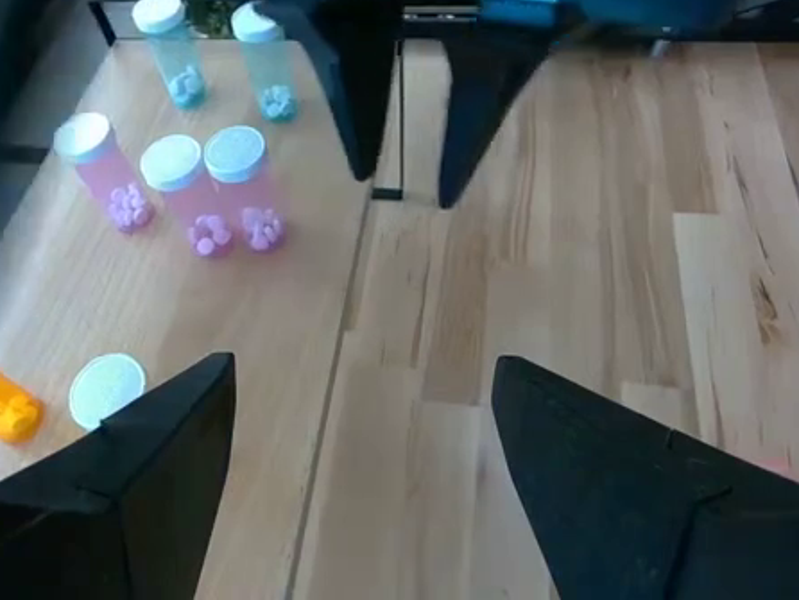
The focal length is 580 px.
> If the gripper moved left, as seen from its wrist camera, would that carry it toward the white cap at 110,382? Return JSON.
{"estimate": "yes"}
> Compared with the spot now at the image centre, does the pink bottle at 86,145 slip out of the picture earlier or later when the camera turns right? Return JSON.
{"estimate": "earlier"}
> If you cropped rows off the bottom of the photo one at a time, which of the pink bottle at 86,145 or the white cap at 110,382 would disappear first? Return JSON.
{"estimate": "the white cap"}
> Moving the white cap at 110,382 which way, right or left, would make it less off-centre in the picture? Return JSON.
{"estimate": "right"}
